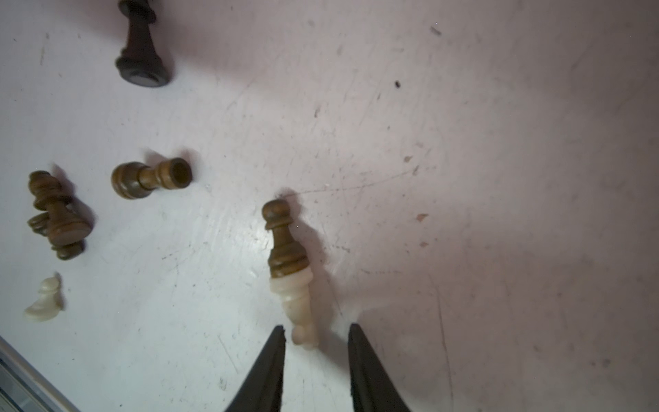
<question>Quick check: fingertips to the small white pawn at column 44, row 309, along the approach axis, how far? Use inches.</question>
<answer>Roughly 1.6in.</answer>
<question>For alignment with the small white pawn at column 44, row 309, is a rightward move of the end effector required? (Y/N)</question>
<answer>N</answer>
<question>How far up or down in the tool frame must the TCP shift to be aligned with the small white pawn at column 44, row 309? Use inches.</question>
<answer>Down: 1.4in.</answer>
